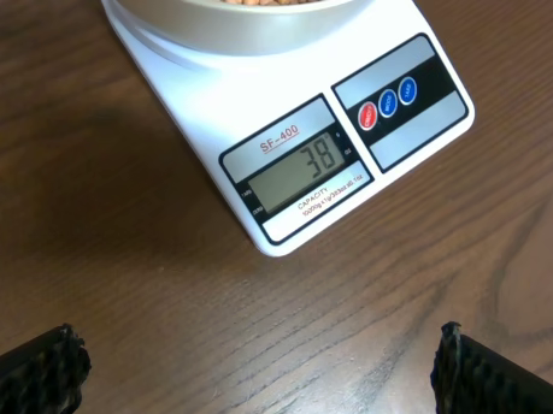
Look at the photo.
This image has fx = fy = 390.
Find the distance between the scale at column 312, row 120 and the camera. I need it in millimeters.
About 208 millimeters

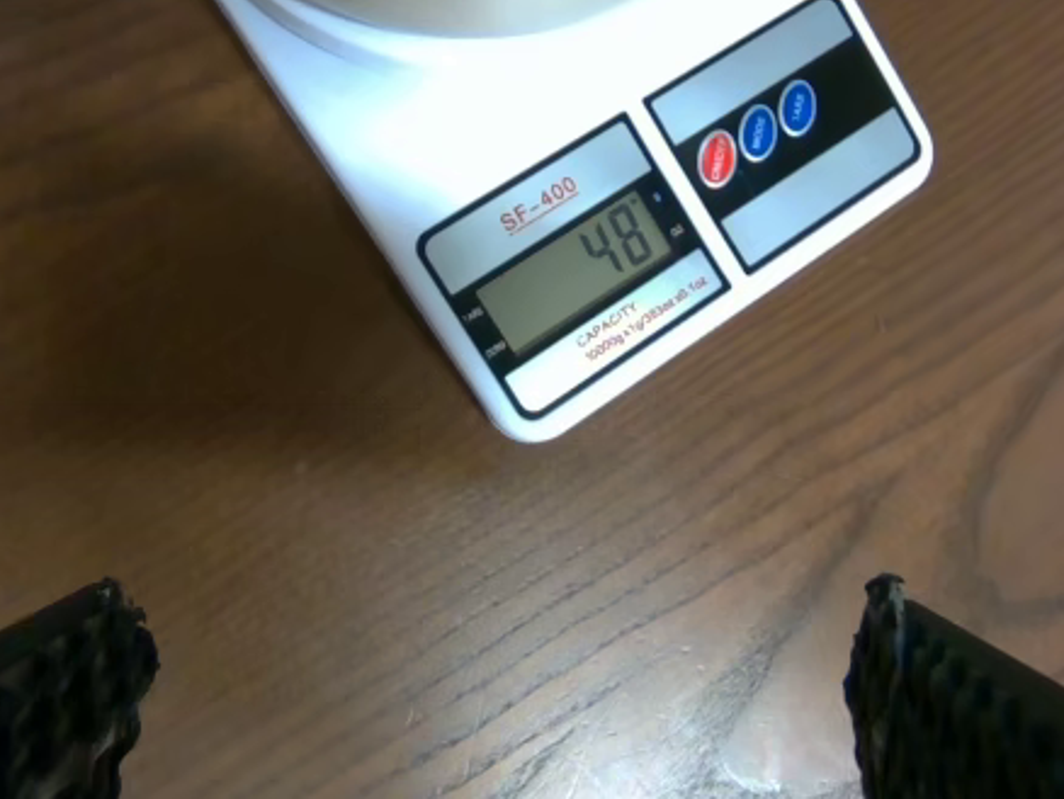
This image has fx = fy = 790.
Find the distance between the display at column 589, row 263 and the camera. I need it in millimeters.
About 206 millimeters

